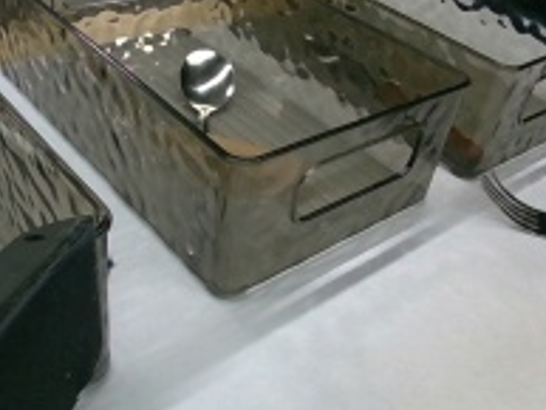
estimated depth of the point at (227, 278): 27 cm.
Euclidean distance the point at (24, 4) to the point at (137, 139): 12 cm.
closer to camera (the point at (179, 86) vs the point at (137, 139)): The point at (137, 139).
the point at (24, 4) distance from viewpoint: 34 cm.
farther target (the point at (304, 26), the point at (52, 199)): The point at (304, 26).
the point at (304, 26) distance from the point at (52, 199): 22 cm.
